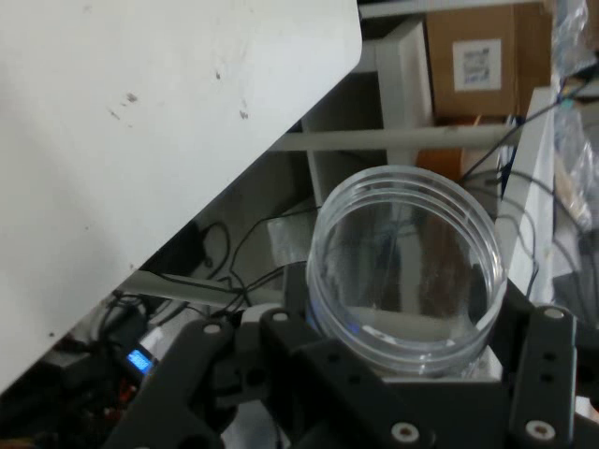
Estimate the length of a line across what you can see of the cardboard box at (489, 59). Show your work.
True size ≈ 23.5 cm
Endpoints: (430, 62), (549, 58)
Apparent size = √((549 − 430)² + (62 − 58)²) = 119 px
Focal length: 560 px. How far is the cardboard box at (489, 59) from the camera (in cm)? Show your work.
Depth = focal length × true size / apparent size = 560 × 23.5 / 119 = 110.6 cm
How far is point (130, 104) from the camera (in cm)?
38.5
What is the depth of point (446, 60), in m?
1.20
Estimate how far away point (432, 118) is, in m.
1.28
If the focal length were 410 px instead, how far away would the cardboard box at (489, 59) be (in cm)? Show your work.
Depth = focal length × true size / apparent size = 410 × 23.5 / 119 = 81.0 cm
